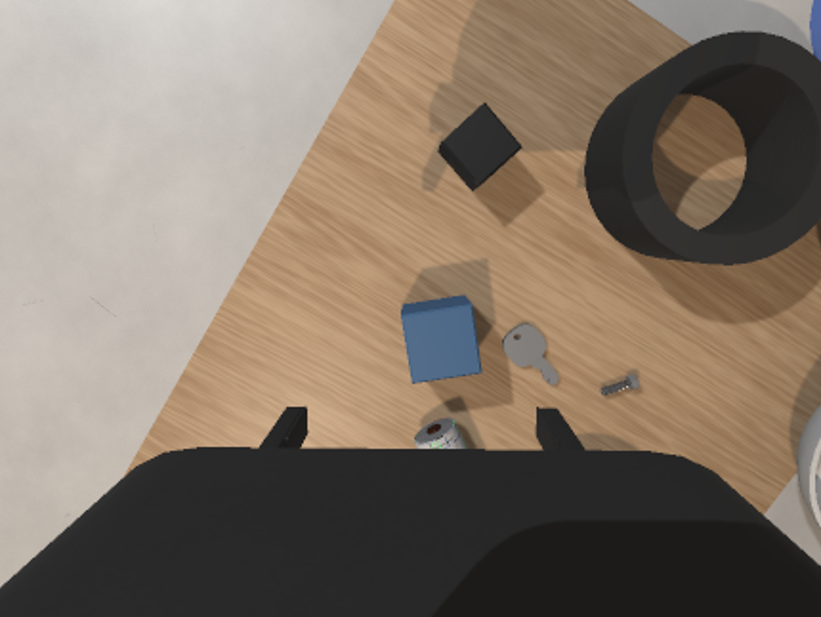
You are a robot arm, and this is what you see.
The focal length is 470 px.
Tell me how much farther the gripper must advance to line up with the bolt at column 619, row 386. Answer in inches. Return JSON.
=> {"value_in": 5}
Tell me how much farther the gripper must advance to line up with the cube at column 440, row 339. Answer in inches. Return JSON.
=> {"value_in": 4}
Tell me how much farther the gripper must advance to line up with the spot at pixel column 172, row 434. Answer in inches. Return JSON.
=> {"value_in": 5}
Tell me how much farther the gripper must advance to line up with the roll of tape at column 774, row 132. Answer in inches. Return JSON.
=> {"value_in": 5}
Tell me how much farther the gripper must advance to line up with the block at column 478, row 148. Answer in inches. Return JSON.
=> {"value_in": 4}
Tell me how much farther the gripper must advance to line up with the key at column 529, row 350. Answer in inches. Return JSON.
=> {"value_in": 5}
